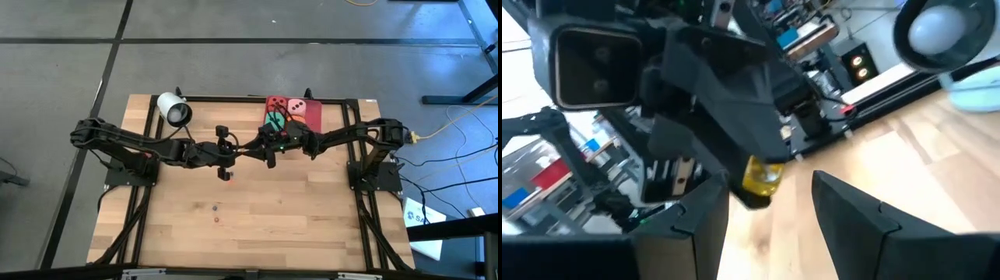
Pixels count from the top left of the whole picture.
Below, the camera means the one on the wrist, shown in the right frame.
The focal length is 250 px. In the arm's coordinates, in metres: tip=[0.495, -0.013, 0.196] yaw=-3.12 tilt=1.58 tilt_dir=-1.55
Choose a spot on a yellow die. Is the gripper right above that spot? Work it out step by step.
Yellow die: pixel (763, 175)
Where the gripper would land: (774, 182)
Offset right in the image ≈ 0.000 m
Offset up in the image ≈ -0.007 m (measured in the arm's xy plane; from this camera angle, the point appears above the landing spot)
Image right, in the arm's axes = (cos(yaw), sin(yaw)) = (cos(-3.12), sin(-3.12)) = (-1.000, -0.022)
Image up, in the arm's axes = (-sin(yaw), cos(yaw)) = (0.022, -1.000)
Move = offset right · image right + offset up · image up = 0.000 · (-1.000, -0.022) + (-0.007) · (0.022, -1.000) = (0.000, 0.007) m
New position = tip + move = (0.495, -0.013) + (0.000, 0.007) = (0.495, -0.006) m
Length of the move = √(0.000² + 0.007²) = 0.007 m
Lined up (within 0.02 m)? 0.007 < 0.02, so yes
